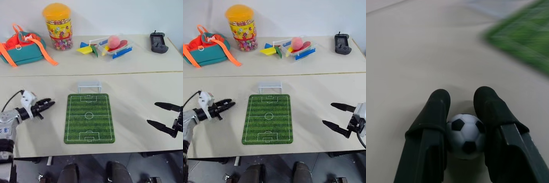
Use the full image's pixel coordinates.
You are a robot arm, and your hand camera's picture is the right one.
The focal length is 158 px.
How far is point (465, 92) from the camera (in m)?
0.113
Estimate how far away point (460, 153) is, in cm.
7.0
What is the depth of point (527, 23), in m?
0.177
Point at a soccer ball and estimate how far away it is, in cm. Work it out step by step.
Position in the image: (464, 135)
Opposite edges: (466, 114), (466, 159)
Apparent span = 159 − 114 = 45 px
Physical span ≈ 2.1 cm
Distance = focal length × physical span ÷ apparent span = 158 × 2.1 ÷ 45 = 7.4 cm
